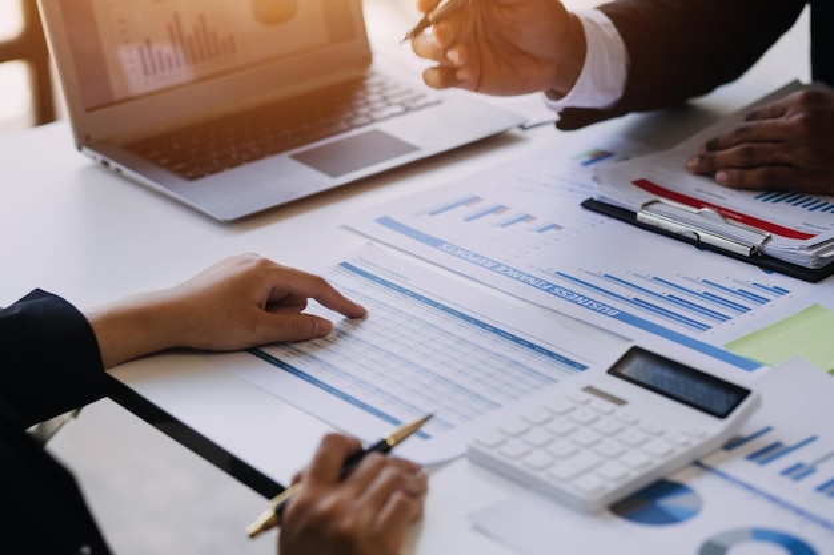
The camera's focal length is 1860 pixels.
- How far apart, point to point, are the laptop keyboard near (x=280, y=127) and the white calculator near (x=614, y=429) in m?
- about 0.48 metres
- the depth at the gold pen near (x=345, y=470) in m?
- about 0.94 metres
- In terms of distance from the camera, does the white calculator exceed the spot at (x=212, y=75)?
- no
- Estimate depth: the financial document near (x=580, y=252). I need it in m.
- about 1.16 metres
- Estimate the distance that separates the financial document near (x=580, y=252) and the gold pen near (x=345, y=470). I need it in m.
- about 0.29 metres
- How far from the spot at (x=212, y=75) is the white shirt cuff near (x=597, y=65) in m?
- about 0.28 metres
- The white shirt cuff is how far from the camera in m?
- about 1.31 metres
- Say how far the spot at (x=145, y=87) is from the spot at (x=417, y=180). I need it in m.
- about 0.22 metres
